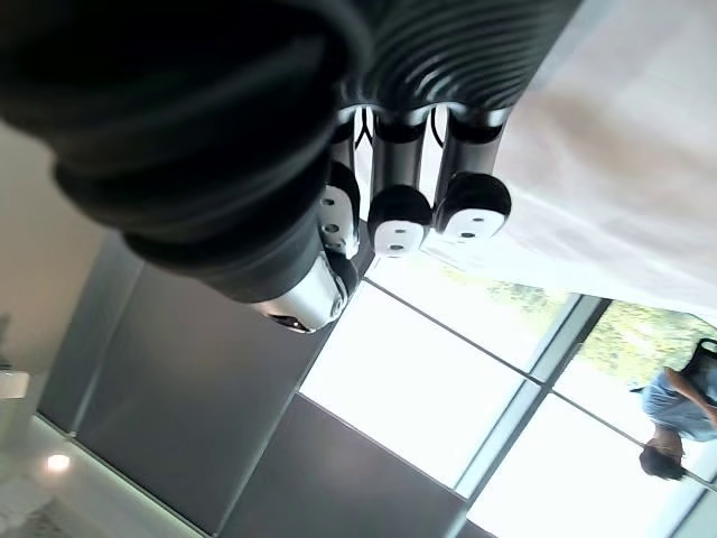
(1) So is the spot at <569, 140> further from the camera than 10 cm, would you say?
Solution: Yep.
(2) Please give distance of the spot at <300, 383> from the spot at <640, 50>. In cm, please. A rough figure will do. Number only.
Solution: 216
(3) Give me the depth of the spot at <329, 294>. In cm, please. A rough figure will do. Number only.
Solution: 12
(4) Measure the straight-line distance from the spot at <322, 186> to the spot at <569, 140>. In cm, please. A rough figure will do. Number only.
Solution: 27
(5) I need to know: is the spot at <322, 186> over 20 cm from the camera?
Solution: Nope.
